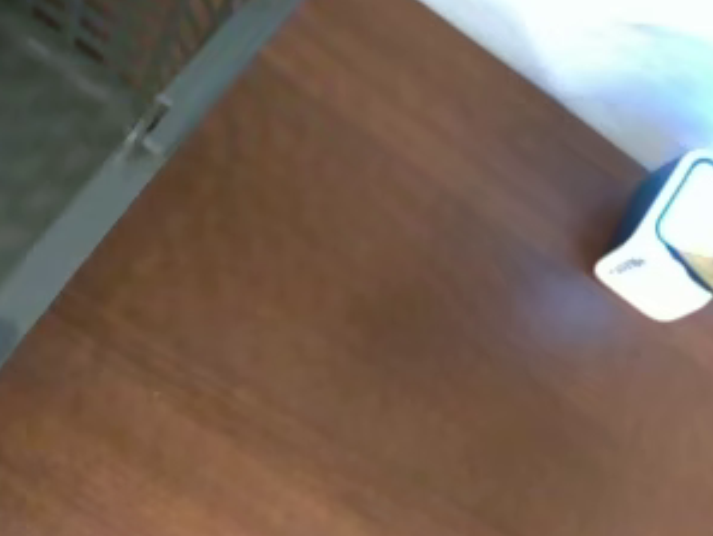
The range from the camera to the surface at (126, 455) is 0.513 metres.
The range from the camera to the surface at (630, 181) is 0.746 metres.
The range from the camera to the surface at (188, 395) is 0.539 metres.
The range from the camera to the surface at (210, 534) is 0.518 metres.
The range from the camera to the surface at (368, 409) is 0.585 metres.
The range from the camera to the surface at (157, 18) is 0.483 metres.
